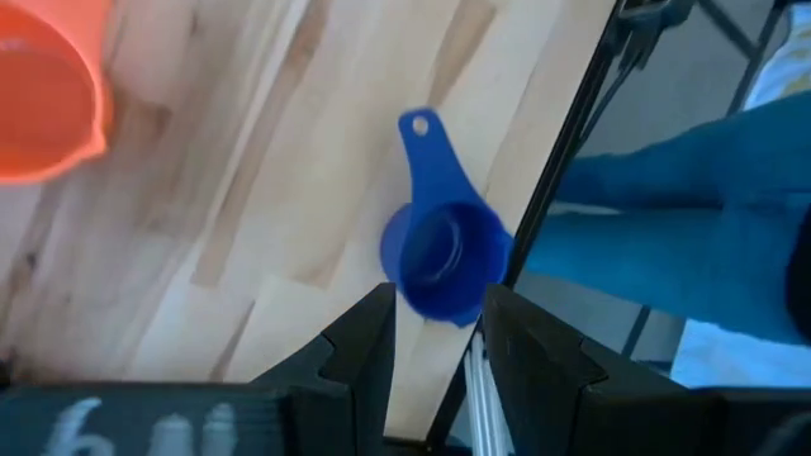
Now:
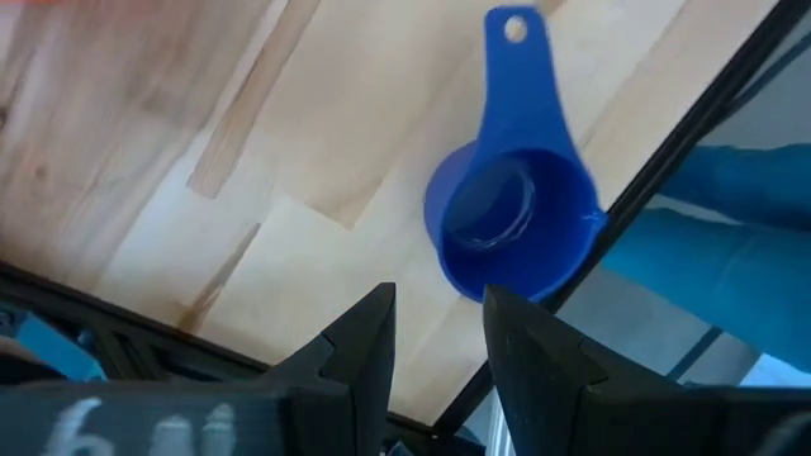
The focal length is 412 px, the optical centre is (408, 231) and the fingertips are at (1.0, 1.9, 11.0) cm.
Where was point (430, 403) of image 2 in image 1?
[419, 419]
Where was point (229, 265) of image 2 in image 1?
[232, 343]
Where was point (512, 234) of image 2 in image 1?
[452, 265]
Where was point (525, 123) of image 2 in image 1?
[441, 185]
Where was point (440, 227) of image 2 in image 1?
[399, 270]
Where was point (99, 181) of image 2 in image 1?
[117, 295]
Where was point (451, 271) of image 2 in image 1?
[414, 303]
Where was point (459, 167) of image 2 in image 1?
[403, 223]
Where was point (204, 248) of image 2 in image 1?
[210, 331]
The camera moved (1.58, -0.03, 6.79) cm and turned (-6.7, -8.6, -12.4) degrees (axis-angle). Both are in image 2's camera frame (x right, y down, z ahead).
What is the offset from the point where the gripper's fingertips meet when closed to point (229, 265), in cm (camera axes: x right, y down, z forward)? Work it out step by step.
In image 1: (232, 343)
Lens distortion: small
Corrected for the turn = (232, 343) rotated by (6.7, 8.6, 12.4) degrees = (290, 258)
Parallax in x = 290 - 229 = 61 px
Pixels from centre = 290 - 408 = -118 px
Depth = (focal length * move right - pixels from centre * move ahead) / parallax = (412 * 1.58 - (-118) * 6.79) / 61 = (650.96 - (-801.22)) / 61 = 1452.18 / 61 = 23.8 cm
Right of the camera = (x - centre x) * depth / focal length = (229 - 408) * 23.8 / 412 = -10.3 cm
Down from the camera = (y - centre y) * depth / focal length = (265 - 231) * 23.8 / 412 = 2.0 cm
From the fingertips = (right, down, depth) - fingertips = (-10.3, 2.0, 23.8) - (1.0, 1.9, 11.0) = (-11.3, 0.1, 12.8) cm
Is that point where the fingertips would close? no
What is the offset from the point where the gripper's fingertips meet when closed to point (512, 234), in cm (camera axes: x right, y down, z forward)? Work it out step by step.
In image 1: (452, 265)
Lens distortion: small
Corrected for the turn = (452, 265) rotated by (6.7, 8.6, 12.4) degrees = (512, 233)
Parallax in y = 233 - 234 = -1 px, too small to triangulate
Depth by eye ~ 25.3 cm
Right of the camera = (x - centre x) * depth / focal length = (512 - 408) * 25.3 / 412 = 6.4 cm
Down from the camera = (y - centre y) * depth / focal length = (234 - 231) * 25.3 / 412 = 0.2 cm
From the fingertips = (right, down, depth) - fingertips = (6.4, 0.2, 25.3) - (1.0, 1.9, 11.0) = (5.4, -1.7, 14.3) cm
Is that point where the fingertips would close? no
